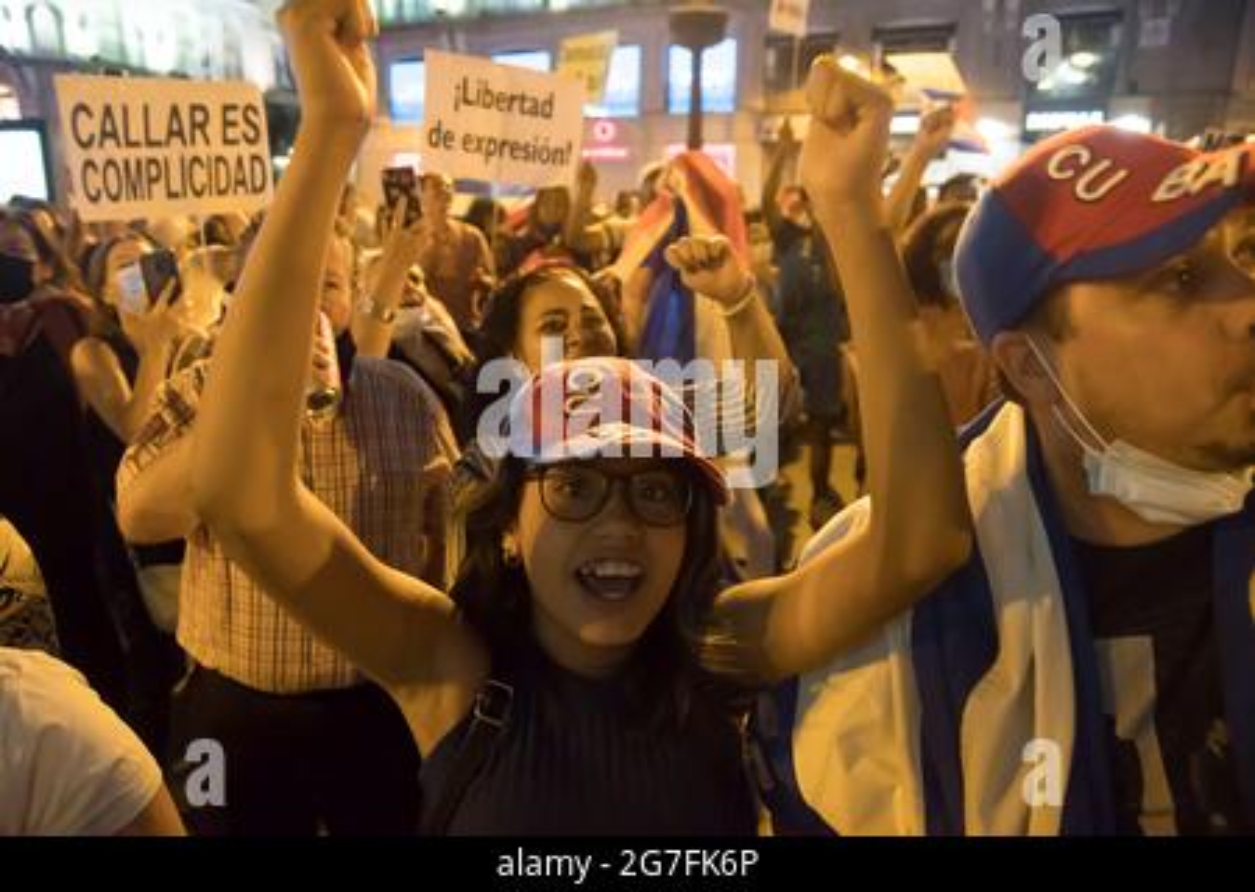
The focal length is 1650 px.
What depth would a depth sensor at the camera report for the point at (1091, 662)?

1.31 m

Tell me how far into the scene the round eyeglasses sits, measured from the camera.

1.51 m

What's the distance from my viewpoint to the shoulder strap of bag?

1.49 m

